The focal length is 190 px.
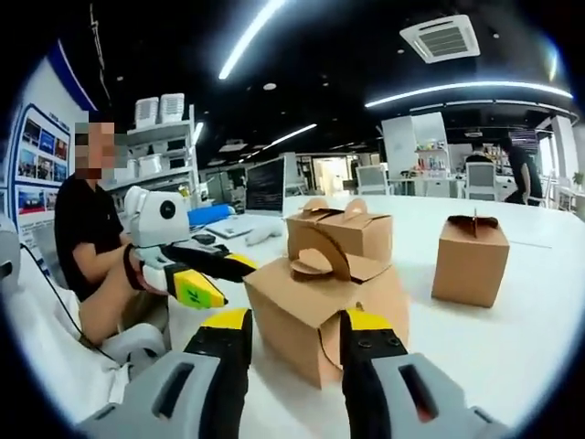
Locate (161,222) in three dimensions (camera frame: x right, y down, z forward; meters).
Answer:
(-0.158, 0.002, 0.187)

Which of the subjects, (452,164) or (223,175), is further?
(223,175)

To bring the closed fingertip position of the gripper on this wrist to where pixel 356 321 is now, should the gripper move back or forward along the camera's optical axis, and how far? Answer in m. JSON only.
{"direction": "back", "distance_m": 0.047}

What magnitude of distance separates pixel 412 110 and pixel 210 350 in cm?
570.2

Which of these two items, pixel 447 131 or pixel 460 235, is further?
pixel 447 131

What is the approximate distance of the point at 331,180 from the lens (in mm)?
5618

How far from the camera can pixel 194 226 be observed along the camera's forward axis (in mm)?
977

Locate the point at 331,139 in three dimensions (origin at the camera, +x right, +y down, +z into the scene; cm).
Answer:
(106.0, -242.5, 534.5)

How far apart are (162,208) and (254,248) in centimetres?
32.1

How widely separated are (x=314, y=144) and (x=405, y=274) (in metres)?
5.75

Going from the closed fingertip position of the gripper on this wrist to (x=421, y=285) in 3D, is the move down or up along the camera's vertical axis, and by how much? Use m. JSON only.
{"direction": "down", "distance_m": 0.037}

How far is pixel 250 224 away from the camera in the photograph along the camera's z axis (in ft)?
2.44

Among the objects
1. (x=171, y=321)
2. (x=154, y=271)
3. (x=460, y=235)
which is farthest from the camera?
(x=171, y=321)

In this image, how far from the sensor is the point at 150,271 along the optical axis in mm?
139

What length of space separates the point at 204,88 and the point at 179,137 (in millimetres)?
1045

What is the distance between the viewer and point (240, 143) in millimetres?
5032

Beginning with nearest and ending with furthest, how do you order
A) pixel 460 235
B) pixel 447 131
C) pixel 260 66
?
pixel 460 235 → pixel 260 66 → pixel 447 131

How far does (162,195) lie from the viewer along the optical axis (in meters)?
0.19

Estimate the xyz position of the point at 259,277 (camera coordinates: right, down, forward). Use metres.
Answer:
(-0.032, 0.050, 0.162)

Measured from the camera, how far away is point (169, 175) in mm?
1736

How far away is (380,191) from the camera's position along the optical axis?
261.0 cm

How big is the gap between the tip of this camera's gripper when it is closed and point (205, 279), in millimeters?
84

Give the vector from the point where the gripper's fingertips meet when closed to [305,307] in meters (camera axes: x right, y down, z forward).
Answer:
(-0.005, 0.001, -0.011)

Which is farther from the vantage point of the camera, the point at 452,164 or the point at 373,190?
the point at 452,164

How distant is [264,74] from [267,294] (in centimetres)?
321.7

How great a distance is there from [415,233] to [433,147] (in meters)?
3.66

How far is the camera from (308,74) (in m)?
2.46
